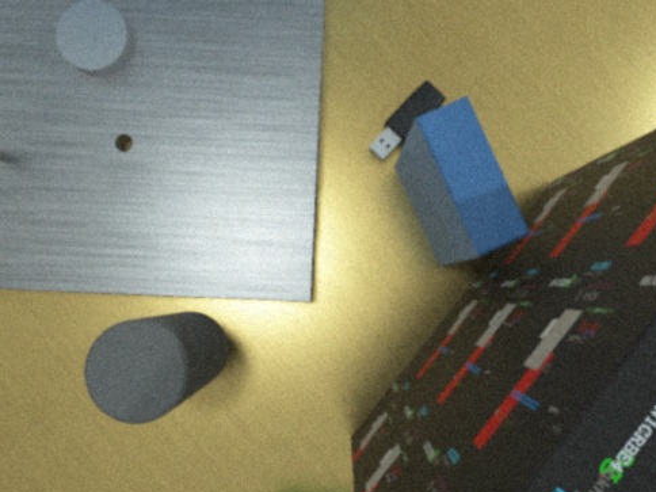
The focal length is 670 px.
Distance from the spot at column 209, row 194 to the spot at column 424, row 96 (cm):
9.9
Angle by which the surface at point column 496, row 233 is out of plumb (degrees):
90
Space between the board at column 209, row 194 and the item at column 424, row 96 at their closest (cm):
2.1
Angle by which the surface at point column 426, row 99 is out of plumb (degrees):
88
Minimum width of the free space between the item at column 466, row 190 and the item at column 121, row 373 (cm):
9.6
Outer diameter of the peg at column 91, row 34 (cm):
2.9
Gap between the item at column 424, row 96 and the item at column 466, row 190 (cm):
0.4
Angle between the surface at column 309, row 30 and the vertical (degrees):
90
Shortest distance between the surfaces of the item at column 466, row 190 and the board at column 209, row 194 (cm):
3.3
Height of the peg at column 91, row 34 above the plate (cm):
0.9
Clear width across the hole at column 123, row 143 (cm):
0.7
